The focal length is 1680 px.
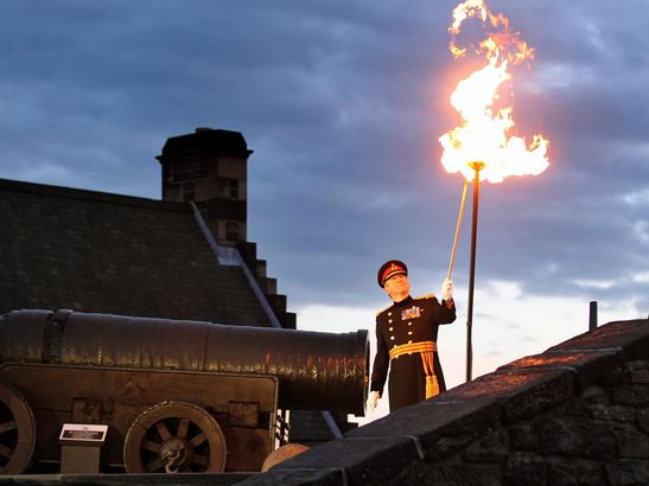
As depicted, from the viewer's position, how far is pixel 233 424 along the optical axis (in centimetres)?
1435

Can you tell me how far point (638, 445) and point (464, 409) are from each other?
1286mm

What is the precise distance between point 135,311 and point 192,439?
13.2 metres

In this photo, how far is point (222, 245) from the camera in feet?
102

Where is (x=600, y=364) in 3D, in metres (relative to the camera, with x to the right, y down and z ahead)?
(1.49, 0.65, 9.07)

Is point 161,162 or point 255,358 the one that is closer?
point 255,358

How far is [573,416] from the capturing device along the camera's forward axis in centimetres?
894

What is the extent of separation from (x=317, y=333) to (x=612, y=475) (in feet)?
19.6

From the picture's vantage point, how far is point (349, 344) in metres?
14.7

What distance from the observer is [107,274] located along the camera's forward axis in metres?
28.1

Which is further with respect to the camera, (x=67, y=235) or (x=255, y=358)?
(x=67, y=235)

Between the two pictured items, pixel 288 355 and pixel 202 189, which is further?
pixel 202 189

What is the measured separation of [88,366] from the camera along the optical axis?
14.3 m

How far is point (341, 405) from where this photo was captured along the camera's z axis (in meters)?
14.9

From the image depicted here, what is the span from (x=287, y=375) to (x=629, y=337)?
217 inches

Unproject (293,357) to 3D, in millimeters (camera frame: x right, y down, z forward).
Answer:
(-266, 988, 14514)

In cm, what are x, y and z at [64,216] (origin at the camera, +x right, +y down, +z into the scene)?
(-457, -47, 2952)

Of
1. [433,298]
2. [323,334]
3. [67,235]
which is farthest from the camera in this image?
[67,235]

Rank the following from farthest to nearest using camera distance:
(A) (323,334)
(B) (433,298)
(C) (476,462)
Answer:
(A) (323,334) > (B) (433,298) > (C) (476,462)

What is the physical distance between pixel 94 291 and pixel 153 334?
13102 mm

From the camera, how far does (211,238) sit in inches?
1232

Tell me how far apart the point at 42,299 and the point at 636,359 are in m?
18.2

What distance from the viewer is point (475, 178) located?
14470 mm
